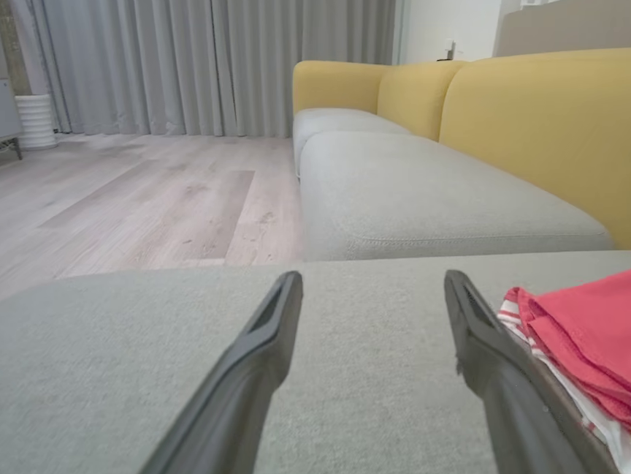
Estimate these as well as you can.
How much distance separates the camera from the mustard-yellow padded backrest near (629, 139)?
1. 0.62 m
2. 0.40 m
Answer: 1
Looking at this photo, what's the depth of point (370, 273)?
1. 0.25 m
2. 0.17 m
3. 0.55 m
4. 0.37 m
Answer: 4
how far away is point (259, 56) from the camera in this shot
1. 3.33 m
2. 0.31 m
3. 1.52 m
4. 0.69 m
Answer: 1
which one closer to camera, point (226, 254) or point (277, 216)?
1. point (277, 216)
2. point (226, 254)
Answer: 2
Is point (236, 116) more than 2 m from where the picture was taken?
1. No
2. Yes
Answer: 2
